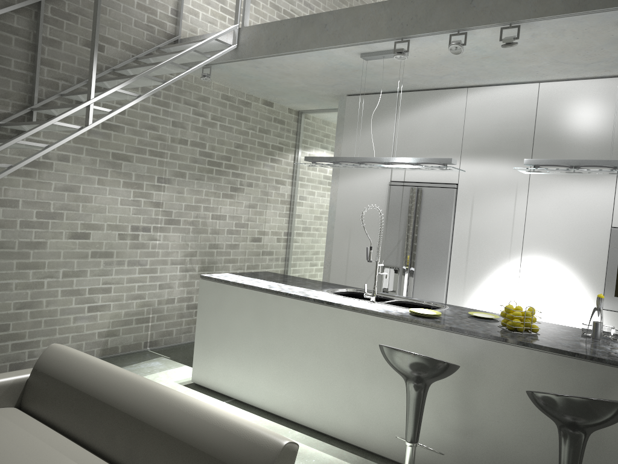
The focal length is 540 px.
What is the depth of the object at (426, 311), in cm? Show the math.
Edges: (409, 310), (440, 313)
Actual size ≈ 21.9 cm
Apparent size = √((440 - 409)² + (313 - 310)²) = 31 px
Depth = focal length × actual size / apparent size = 540 × 21.9 / 31 = 381.5 cm
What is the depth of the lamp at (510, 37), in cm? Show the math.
Edges: (510, 25), (510, 47)
Actual size ≈ 15.2 cm
Apparent size = 47 - 25 = 22 px
Depth = focal length × actual size / apparent size = 540 × 15.2 / 22 = 373.1 cm
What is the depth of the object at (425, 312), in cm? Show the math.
Edges: (409, 310), (441, 313)
Actual size ≈ 22.0 cm
Apparent size = √((441 - 409)² + (313 - 310)²) = 32 px
Depth = focal length × actual size / apparent size = 540 × 22.0 / 32 = 371.2 cm
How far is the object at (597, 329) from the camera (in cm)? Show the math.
Edges: (597, 321), (596, 339)
Actual size ≈ 11.8 cm
Apparent size = √((597 - 596)² + (339 - 321)²) = 18 px
Depth = focal length × actual size / apparent size = 540 × 11.8 / 18 = 354.0 cm
